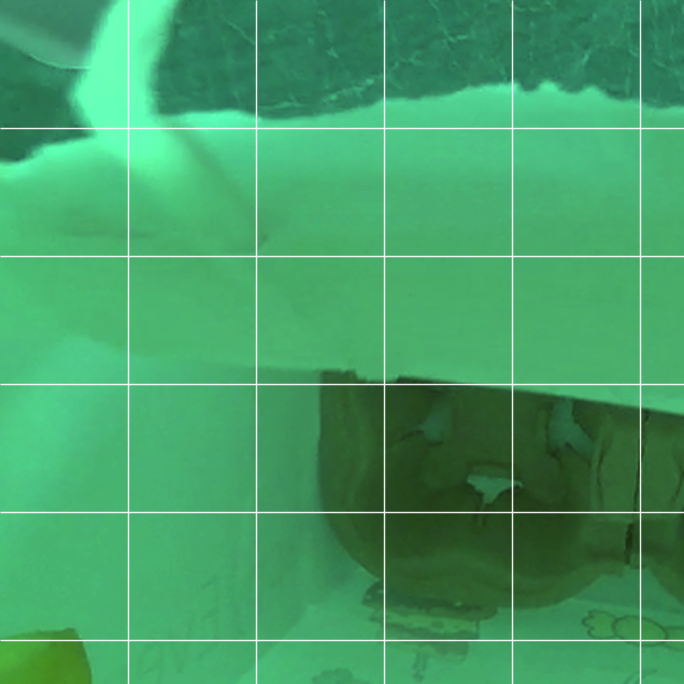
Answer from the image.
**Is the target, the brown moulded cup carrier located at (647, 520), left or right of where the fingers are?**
Right

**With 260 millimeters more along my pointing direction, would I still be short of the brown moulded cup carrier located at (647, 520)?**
Nope

